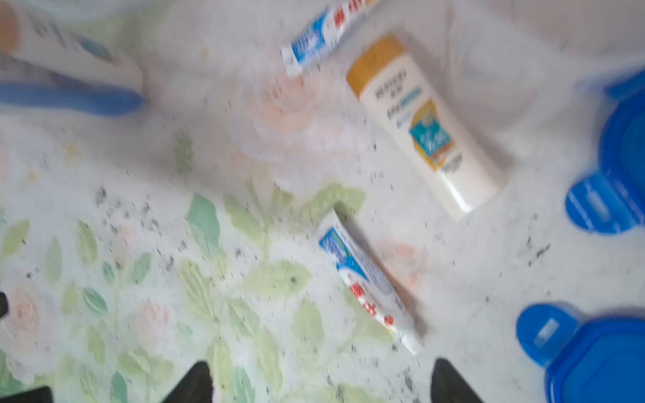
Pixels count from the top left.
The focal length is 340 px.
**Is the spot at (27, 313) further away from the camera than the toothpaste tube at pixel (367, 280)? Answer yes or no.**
Yes

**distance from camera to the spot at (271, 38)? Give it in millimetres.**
270 millimetres

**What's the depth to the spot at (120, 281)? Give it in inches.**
12.9 inches

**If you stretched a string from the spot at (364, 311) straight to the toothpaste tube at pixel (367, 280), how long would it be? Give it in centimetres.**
2.9 centimetres

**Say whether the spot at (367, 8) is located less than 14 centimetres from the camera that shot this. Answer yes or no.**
No

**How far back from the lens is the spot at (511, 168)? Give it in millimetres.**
221 millimetres

